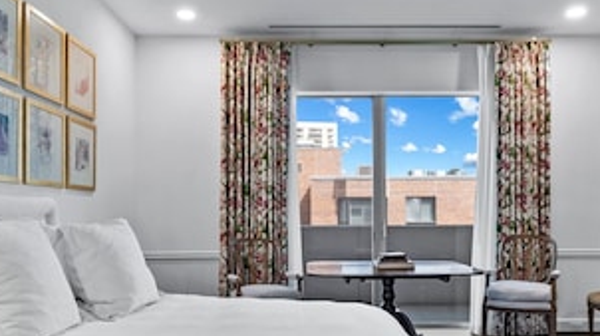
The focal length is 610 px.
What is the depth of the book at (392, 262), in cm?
448.4
